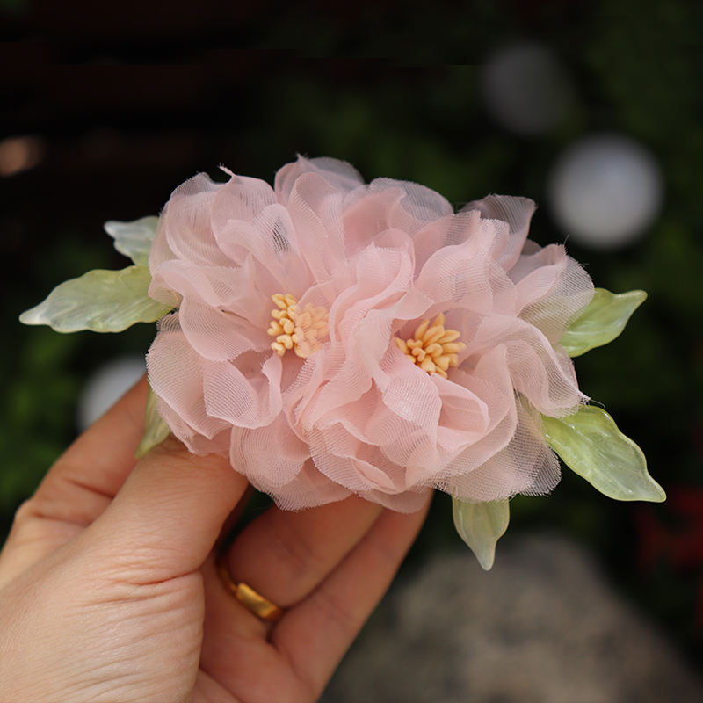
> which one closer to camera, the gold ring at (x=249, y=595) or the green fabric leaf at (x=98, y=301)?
The green fabric leaf
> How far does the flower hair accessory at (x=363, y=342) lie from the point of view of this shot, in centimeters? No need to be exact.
18 cm
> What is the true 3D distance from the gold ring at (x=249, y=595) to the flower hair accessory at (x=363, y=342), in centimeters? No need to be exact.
10 cm
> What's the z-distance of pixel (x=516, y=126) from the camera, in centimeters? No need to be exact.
34 cm
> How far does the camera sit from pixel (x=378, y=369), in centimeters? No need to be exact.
18 cm
